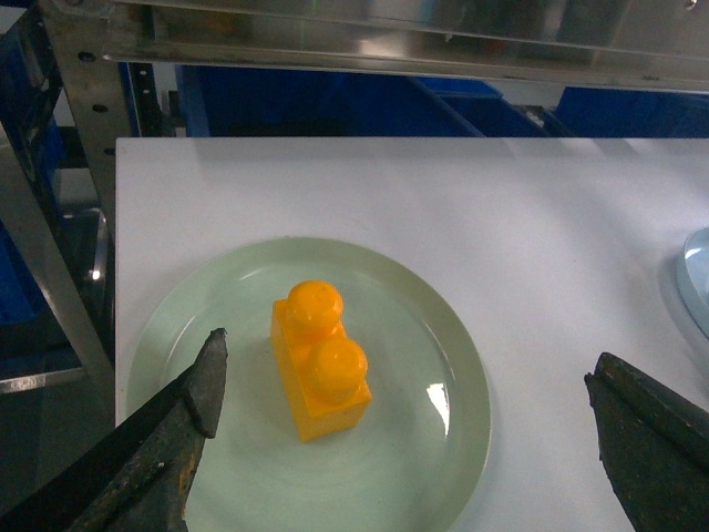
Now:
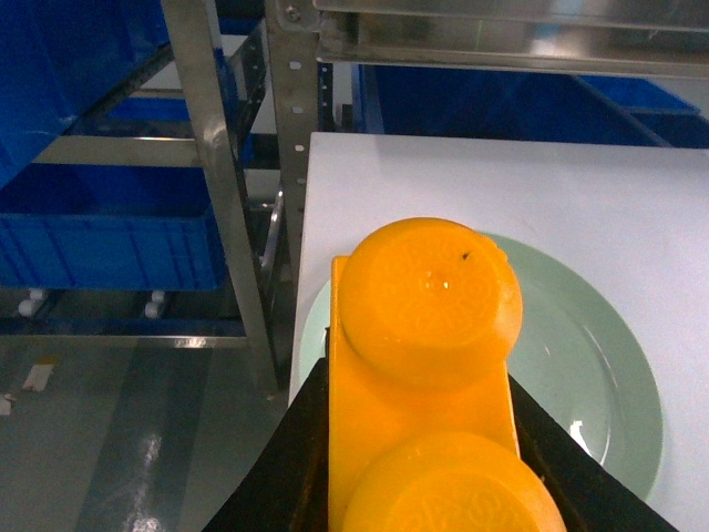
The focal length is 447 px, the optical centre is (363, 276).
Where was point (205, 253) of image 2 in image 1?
[10, 278]
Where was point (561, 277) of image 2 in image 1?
[395, 276]
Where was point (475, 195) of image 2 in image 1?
[308, 198]
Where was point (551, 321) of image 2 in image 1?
[390, 320]
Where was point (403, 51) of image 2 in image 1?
[209, 49]
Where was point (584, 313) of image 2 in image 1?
[419, 307]
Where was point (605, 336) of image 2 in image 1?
[439, 327]
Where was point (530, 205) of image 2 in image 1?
[362, 203]
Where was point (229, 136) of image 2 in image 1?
[12, 143]
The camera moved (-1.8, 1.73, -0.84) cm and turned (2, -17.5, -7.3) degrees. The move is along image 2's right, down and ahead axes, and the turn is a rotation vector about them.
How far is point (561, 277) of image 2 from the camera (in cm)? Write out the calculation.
Same point in image 1: (395, 276)
Lens distortion: small
Corrected for the turn = (395, 276) rotated by (-2, 17.5, 7.3) degrees = (538, 306)
Disparity in y = 306 - 277 = 29 px
Pixels from centre = 306 - 276 = 30 px
Depth = (focal length * move down - pixels from centre * move ahead) / disparity = (447 * 1.73 - 30 * (-0.84)) / 29 = (773.31 - (-25.2)) / 29 = 798.51 / 29 = 27.5 cm
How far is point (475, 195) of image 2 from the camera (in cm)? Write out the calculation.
Same point in image 1: (308, 198)
Lens distortion: small
Corrected for the turn = (308, 198) rotated by (-2, 17.5, 7.3) degrees = (455, 216)
Disparity in y = 216 - 195 = 21 px
Pixels from centre = 216 - 276 = -60 px
Depth = (focal length * move down - pixels from centre * move ahead) / disparity = (447 * 1.73 - (-60) * (-0.84)) / 21 = (773.31 - 50.4) / 21 = 722.91 / 21 = 34.4 cm
